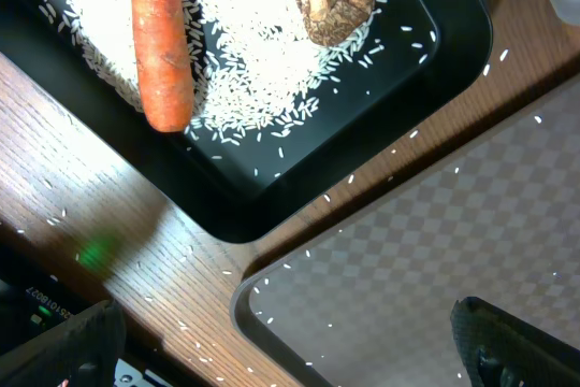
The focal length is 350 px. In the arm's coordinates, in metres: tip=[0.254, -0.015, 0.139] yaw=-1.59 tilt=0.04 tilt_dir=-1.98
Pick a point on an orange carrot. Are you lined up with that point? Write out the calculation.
Orange carrot: pixel (163, 65)
Spot straight below the gripper: (279, 142)
Gap right in the image ≈ -0.059 m
Gap up in the image ≈ 0.051 m
Image right, in the arm's axes = (cos(yaw), sin(yaw)) = (cos(-1.59), sin(-1.59)) = (-0.019, -1.000)
Image up, in the arm's axes = (-sin(yaw), cos(yaw)) = (1.000, -0.019)
Move = gap right · image right + gap up · image up = -0.059 · (-0.019, -1.000) + 0.051 · (1.000, -0.019) = (0.052, 0.058) m
Goal = tip + move = (0.254, -0.015) + (0.052, 0.058) = (0.306, 0.043) m
Distance to move = √(0.052² + 0.058²) = 0.078 m
Lined up (within 0.02 m)? 0.078 ≥ 0.02, so no
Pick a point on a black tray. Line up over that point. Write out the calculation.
Black tray: pixel (237, 204)
Spot straight below the gripper: (279, 142)
Gap right in the image ≈ -0.028 m
Gap up in the image ≈ -0.044 m
Image right, in the arm's axes = (cos(yaw), sin(yaw)) = (cos(-1.59), sin(-1.59)) = (-0.019, -1.000)
Image up, in the arm's axes = (-sin(yaw), cos(yaw)) = (1.000, -0.019)
Move = gap right · image right + gap up · image up = -0.028 · (-0.019, -1.000) + (-0.044) · (1.000, -0.019) = (-0.043, 0.029) m
Goal = tip + move = (0.254, -0.015) + (-0.043, 0.029) = (0.211, 0.014) m
Distance to move = √((-0.043)² + 0.029²) = 0.052 m
Lined up before moving (within 0.02 m)? 0.052 ≥ 0.02, so no
